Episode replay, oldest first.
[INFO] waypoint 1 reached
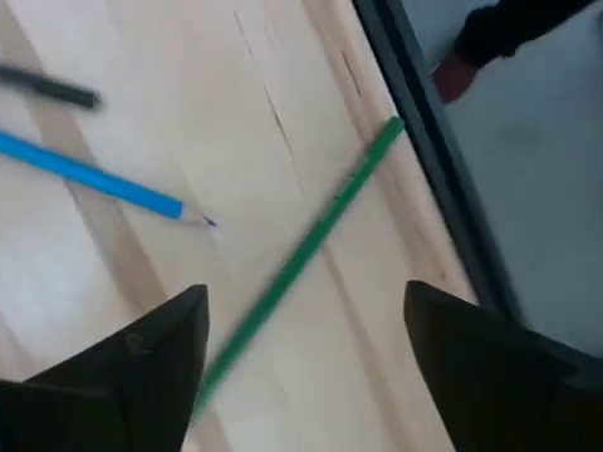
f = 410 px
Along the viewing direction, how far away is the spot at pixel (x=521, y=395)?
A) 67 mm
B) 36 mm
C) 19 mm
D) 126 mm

A

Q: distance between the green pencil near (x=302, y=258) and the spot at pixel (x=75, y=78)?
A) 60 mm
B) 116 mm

B

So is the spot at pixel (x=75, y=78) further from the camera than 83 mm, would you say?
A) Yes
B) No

A

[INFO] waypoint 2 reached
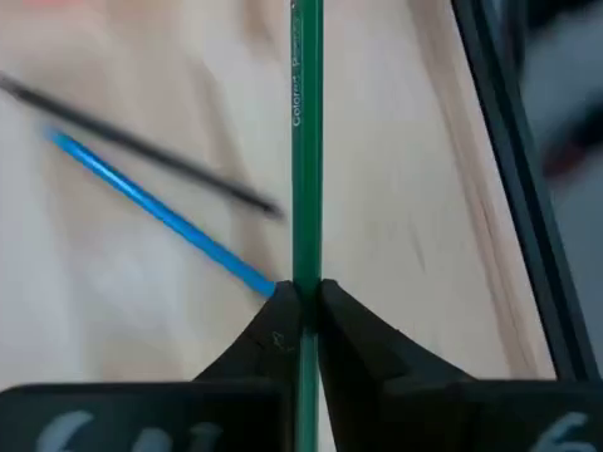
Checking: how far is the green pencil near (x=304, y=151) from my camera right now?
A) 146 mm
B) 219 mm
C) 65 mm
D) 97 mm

D

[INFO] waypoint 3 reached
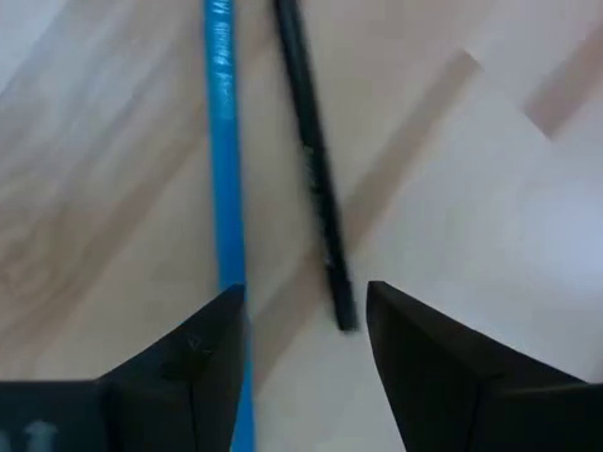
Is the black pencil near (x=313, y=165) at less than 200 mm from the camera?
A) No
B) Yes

B

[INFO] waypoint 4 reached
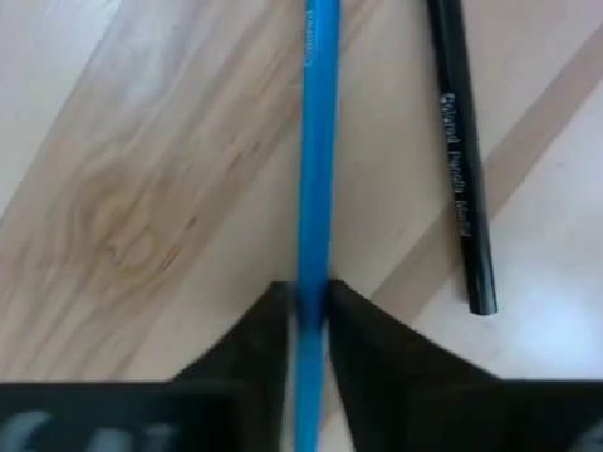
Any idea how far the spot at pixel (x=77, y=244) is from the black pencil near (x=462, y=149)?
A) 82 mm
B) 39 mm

A

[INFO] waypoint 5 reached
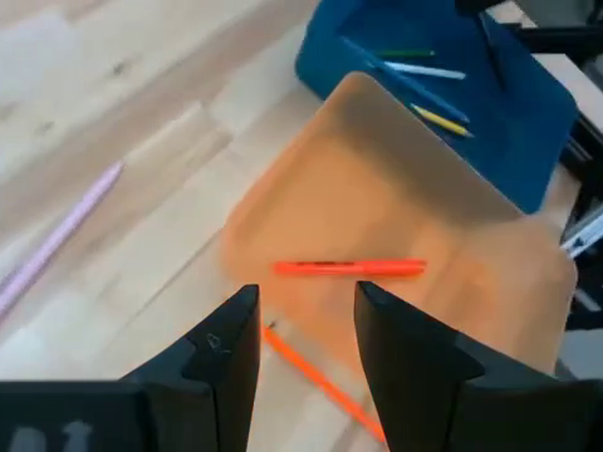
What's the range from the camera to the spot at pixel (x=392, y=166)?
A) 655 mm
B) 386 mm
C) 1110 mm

B

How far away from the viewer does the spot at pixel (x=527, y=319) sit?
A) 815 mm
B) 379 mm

B

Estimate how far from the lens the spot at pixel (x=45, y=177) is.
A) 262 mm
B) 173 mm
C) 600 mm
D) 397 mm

A

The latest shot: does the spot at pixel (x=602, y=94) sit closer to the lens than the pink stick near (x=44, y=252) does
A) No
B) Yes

A

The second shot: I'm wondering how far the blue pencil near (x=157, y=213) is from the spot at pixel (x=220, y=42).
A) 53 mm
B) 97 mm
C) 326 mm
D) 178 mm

B

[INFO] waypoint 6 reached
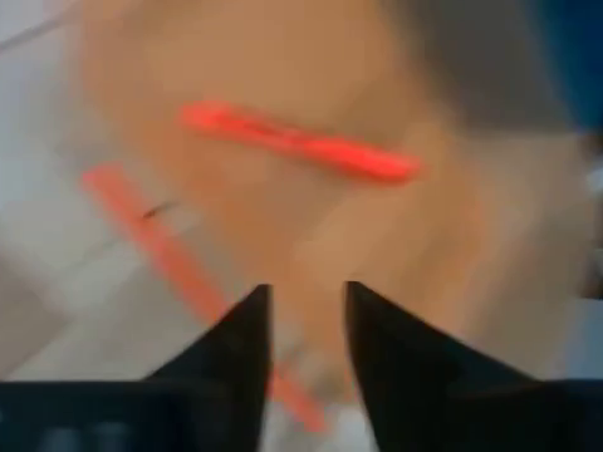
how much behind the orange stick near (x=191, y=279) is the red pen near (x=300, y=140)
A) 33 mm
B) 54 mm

A

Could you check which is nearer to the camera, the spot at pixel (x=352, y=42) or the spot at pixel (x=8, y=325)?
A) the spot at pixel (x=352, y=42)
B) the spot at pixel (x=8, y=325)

B

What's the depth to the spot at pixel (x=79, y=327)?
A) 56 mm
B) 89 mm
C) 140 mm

C

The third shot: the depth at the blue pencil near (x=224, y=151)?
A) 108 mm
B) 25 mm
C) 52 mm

A

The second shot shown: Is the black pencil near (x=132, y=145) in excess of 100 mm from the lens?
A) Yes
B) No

A

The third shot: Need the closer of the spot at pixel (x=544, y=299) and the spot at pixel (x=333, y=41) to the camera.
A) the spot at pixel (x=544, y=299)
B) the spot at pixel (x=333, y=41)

B

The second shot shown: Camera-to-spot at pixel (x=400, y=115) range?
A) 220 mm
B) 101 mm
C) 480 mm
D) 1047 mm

A

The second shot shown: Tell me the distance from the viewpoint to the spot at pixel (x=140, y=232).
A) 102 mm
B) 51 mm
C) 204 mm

C

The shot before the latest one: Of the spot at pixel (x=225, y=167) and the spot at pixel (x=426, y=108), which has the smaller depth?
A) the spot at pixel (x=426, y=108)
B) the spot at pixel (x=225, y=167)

B

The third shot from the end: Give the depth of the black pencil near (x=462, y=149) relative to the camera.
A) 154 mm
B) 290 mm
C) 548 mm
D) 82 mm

D

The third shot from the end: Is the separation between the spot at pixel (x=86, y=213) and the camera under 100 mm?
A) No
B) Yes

B

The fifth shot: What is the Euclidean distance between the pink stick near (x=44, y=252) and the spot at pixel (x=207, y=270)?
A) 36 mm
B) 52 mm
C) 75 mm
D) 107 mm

D

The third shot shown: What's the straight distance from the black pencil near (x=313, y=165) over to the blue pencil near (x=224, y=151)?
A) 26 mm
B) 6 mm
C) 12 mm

A

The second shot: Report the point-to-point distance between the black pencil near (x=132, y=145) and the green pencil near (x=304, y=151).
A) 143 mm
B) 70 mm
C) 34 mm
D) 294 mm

A

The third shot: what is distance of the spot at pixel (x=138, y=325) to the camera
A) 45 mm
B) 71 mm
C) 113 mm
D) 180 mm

C

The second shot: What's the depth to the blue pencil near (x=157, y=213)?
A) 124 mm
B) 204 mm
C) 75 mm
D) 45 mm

B

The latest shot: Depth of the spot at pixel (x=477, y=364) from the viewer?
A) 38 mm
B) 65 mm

B

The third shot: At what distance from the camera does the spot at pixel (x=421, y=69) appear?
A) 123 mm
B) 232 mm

A

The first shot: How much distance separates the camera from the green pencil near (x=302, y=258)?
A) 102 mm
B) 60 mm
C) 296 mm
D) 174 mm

D

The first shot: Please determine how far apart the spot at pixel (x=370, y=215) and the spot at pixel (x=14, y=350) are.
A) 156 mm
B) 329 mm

A

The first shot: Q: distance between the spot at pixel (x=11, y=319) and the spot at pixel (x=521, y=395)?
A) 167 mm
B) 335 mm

A

